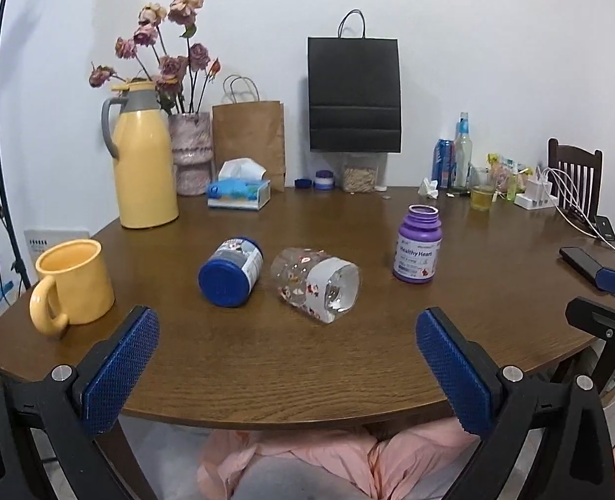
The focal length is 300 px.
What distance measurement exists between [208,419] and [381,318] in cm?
21.6

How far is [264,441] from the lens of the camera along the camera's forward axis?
0.335 metres

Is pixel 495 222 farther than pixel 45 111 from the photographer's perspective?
No

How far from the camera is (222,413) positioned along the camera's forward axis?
21.5 centimetres

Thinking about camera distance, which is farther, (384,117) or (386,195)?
(386,195)

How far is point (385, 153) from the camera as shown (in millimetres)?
915

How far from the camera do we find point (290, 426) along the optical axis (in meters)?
0.214

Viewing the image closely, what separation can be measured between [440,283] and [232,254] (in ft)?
0.929

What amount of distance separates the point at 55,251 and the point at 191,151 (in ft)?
1.744

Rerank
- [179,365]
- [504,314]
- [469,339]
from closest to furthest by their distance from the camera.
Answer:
[179,365] → [469,339] → [504,314]

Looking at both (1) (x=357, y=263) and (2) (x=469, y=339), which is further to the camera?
(1) (x=357, y=263)

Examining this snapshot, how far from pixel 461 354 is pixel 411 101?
37.60 inches

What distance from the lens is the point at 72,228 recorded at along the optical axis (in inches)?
36.37

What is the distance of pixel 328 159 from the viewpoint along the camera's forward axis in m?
0.910

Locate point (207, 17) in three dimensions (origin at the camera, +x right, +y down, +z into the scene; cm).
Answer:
(-29.3, -69.6, 68.1)

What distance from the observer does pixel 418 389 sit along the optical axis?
0.240 metres

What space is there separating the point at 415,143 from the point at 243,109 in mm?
549

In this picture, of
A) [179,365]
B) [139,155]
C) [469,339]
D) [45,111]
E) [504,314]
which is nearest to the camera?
[179,365]

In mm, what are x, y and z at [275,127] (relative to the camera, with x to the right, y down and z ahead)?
(-88, -341, 802)

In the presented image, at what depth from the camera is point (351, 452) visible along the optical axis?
0.314m

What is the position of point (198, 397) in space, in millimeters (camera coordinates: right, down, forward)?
(-89, 129, 227)

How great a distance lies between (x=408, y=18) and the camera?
72.1cm

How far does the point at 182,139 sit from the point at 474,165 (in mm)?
966
